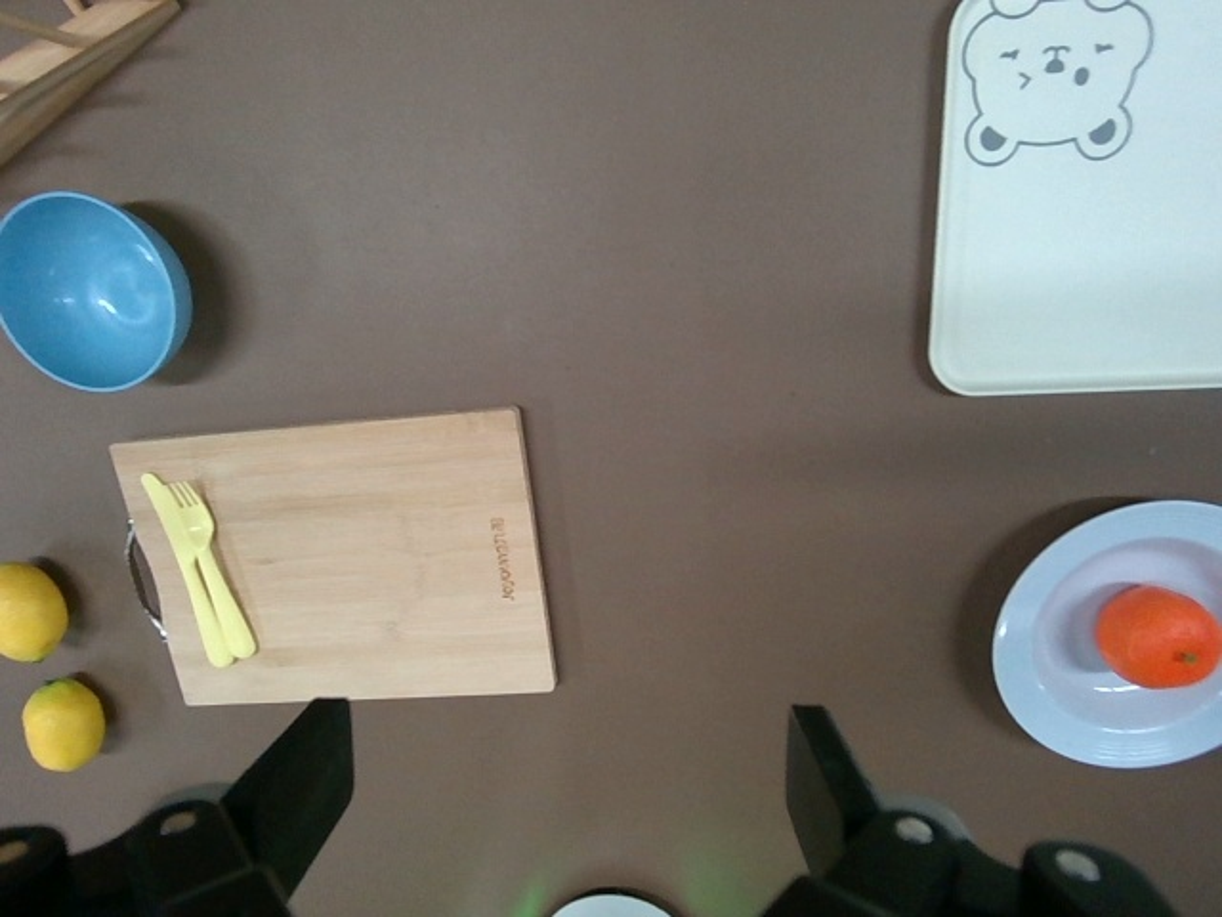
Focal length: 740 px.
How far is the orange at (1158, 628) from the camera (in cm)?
53.1
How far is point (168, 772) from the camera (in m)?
0.68
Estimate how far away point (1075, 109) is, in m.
0.48
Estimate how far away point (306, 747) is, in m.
0.13
